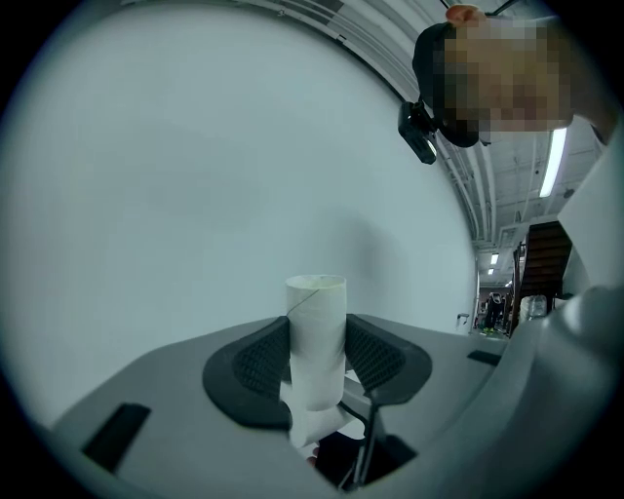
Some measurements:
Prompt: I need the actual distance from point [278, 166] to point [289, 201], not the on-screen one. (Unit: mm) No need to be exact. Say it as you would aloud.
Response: sixty-nine millimetres

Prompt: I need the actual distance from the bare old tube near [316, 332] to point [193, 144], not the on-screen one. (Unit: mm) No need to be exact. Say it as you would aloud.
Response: three hundred three millimetres

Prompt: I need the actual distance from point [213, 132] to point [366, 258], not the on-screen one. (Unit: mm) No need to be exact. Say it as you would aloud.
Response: three hundred ninety-five millimetres

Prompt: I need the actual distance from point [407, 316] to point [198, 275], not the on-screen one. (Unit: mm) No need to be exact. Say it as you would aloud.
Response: five hundred sixty-six millimetres

